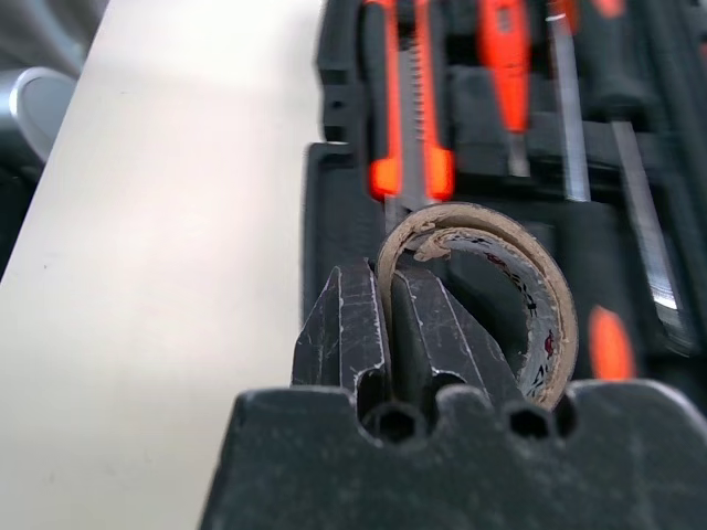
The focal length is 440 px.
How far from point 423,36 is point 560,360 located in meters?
0.152

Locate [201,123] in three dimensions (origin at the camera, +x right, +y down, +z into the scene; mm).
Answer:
(-64, -60, 190)

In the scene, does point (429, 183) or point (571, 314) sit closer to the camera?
point (571, 314)

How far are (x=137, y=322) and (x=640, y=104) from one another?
0.685ft

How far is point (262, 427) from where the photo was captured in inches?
1.92

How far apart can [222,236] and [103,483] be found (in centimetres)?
9.1

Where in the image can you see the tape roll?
(485, 293)

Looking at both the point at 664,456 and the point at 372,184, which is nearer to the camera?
the point at 664,456

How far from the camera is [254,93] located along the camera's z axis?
0.197 meters

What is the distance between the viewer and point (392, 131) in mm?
163

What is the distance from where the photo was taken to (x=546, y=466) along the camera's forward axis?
0.145 ft

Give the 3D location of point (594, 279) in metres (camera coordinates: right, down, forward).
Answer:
(0.079, 0.006, 0.140)

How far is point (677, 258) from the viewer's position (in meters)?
0.153

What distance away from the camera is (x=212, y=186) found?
0.583 ft

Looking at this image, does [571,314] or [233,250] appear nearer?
[571,314]

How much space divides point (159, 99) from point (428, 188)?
127mm

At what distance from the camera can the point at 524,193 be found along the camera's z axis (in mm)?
164

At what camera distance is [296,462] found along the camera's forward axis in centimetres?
4.5
